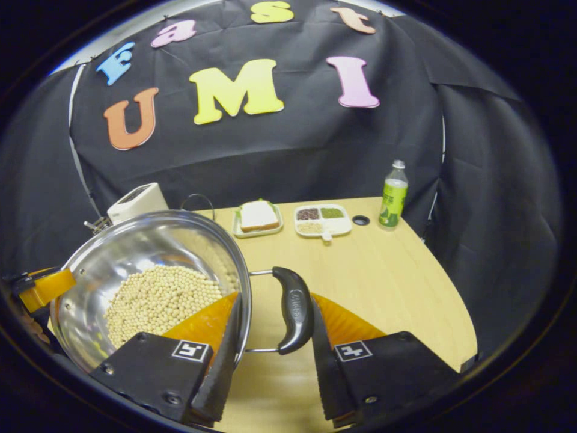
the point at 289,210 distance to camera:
25 inches
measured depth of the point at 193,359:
2 inches
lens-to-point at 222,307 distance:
4 inches
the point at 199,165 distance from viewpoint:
28 inches
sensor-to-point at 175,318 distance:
6 inches
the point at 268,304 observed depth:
13 inches
